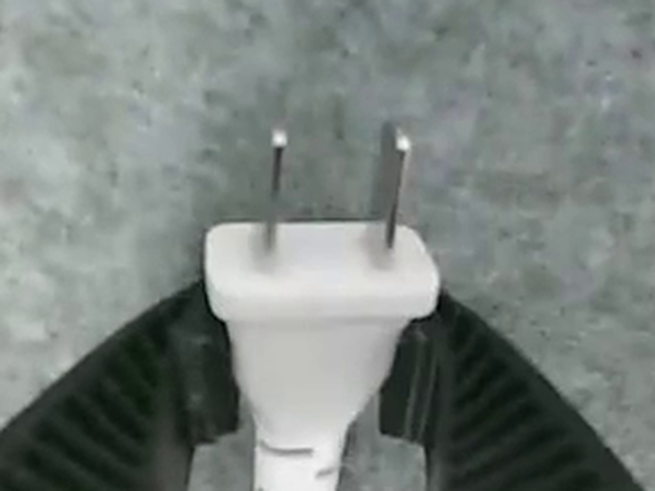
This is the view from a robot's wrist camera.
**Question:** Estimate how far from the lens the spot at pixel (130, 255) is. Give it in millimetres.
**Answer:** 138mm

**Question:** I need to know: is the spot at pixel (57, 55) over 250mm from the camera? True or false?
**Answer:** false

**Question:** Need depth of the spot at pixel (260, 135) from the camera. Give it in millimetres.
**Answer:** 132mm

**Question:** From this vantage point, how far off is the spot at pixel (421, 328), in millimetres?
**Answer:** 121mm

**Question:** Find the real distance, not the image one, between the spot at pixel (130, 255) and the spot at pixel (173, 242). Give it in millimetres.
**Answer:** 6mm

